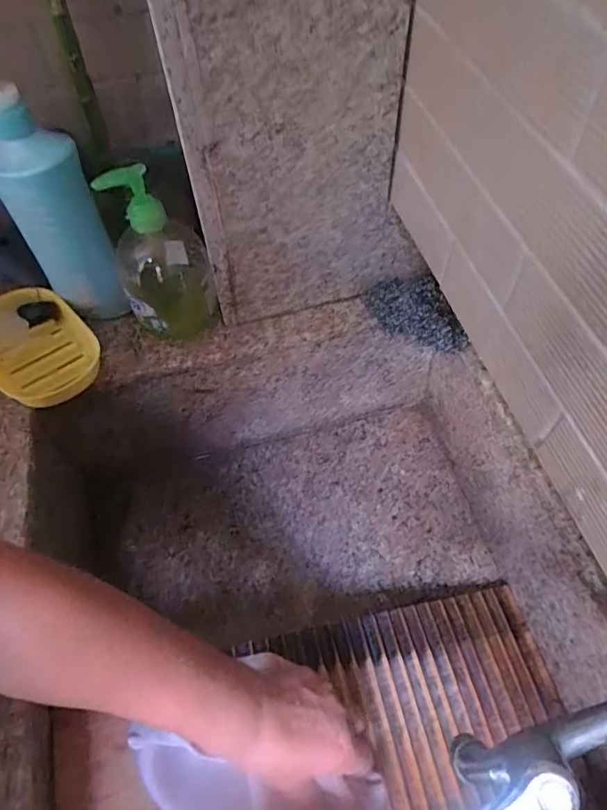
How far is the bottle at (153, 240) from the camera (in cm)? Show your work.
Edges: (130, 164), (186, 339)
Real size ≈ 17.5 cm
Size in pixels = sqrt((186 - 130)^2 + (339 - 164)^2) = 184 px
Focal length ≈ 510 px
Depth = focal length * real size / size in pixels = 510 * 17.5 / 184 = 48.5 cm
